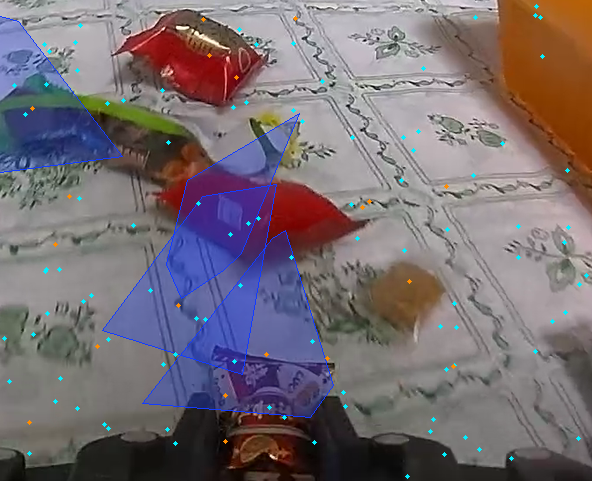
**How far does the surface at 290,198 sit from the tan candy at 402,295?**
About 4.9 cm

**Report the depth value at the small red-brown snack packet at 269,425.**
About 13.4 cm

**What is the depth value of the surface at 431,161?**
About 28.7 cm

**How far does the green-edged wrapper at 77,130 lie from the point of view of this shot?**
About 23.9 cm

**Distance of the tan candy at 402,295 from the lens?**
About 21.4 cm

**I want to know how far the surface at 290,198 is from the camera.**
About 21.3 cm

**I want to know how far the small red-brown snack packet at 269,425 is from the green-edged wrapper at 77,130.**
About 15.5 cm

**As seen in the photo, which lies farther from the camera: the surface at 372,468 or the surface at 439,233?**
The surface at 439,233

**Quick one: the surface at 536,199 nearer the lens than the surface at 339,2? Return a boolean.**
True

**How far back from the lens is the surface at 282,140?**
About 27.3 cm

